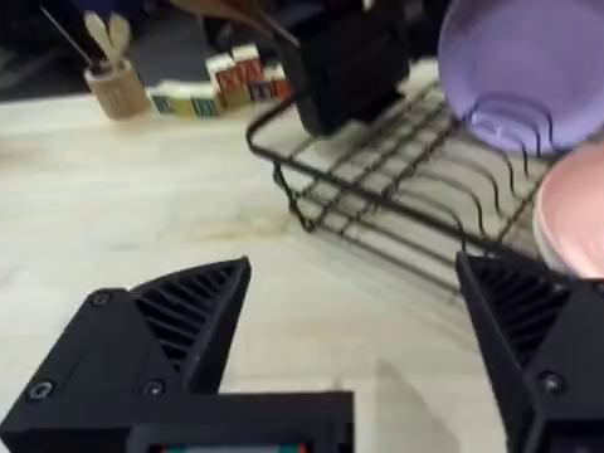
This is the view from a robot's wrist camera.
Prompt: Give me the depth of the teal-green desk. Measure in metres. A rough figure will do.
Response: The camera can't see the teal-green desk from here.

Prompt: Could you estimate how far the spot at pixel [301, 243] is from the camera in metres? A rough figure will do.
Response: roughly 0.41 m

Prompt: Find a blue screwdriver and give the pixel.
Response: There isn't a blue screwdriver in this view.

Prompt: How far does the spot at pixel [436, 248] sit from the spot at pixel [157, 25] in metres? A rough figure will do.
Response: roughly 4.07 m

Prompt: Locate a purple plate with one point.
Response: [540, 63]

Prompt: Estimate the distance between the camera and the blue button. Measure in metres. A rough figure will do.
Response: I can't tell, because I don't see any blue button.

